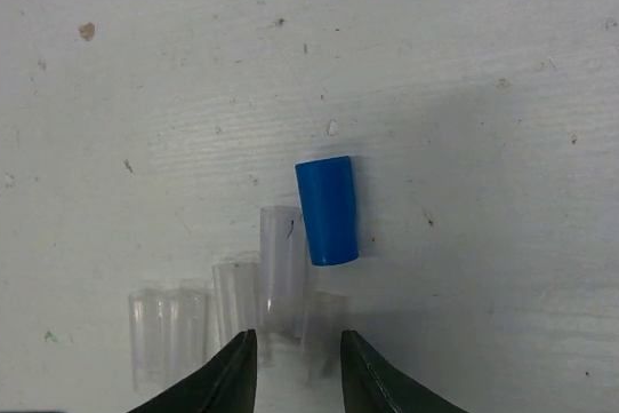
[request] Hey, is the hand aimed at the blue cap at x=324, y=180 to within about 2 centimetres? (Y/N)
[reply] N
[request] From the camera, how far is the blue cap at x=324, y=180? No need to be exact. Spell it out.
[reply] thirteen centimetres
